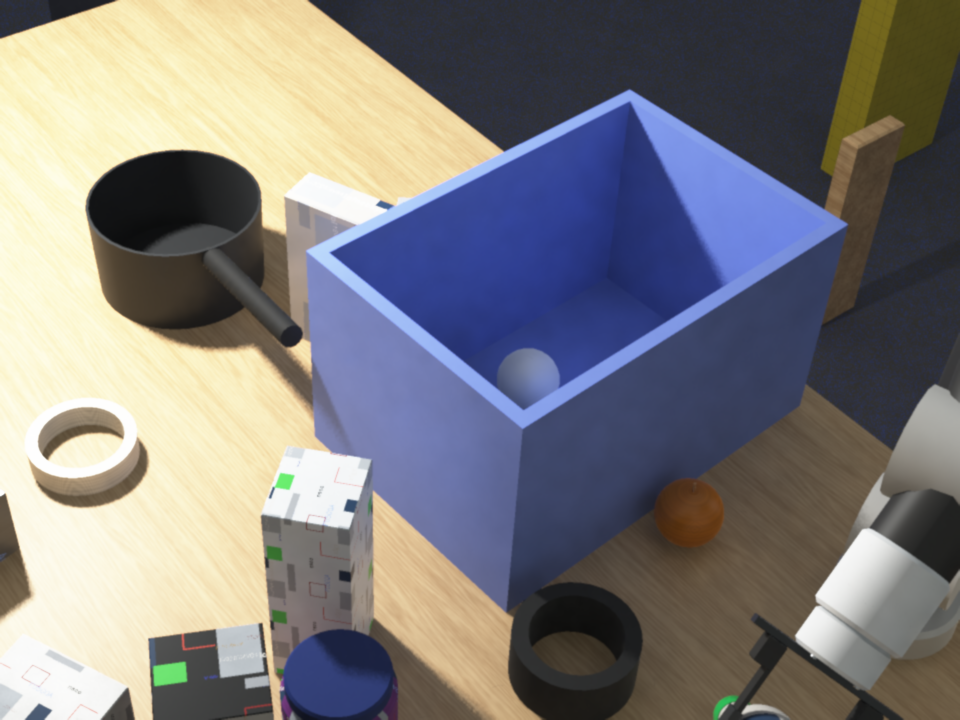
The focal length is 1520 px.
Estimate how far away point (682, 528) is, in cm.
128.1
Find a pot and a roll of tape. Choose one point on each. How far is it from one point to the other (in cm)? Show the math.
Pot: at (179, 221), depth ~ 159.8 cm
Roll of tape: at (579, 617), depth ~ 123.1 cm
Difference in the image plane ~ 53.2 cm
Depth difference = 159.8 - 123.1 = 36.7 cm
Straight-line distance = sqrt(difference in the image plane**2 + depth difference**2) = sqrt(53.2**2 + 36.7**2) = 64.6 cm
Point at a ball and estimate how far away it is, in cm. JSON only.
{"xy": [527, 377], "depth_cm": 134.5}
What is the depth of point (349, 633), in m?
1.088
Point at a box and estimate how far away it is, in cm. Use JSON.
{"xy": [318, 548], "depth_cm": 108.6}
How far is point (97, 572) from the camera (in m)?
1.268
